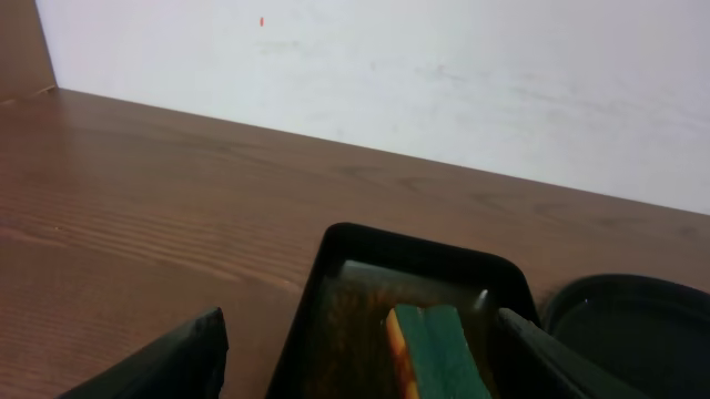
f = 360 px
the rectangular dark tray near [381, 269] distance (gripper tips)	26 cm
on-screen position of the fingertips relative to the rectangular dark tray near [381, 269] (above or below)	below
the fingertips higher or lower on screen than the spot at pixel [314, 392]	higher
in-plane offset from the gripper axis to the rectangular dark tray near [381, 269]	right 2 cm, down 14 cm
